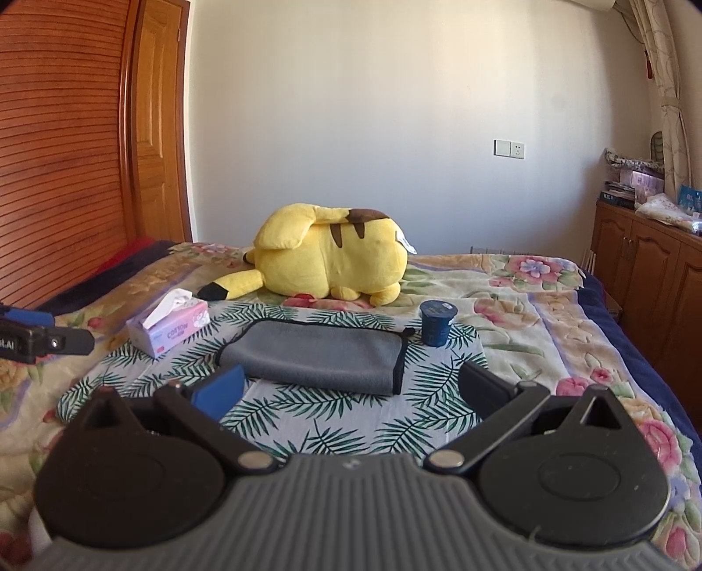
(1) How far away does the pink tissue box located at (154,340) sit from the point where this was shot?
Solution: about 19 inches
(2) What's the camera's distance to the small dark blue cup?
Solution: about 22 inches
(3) how big is the small dark blue cup lengthwise
Solution: about 3 inches
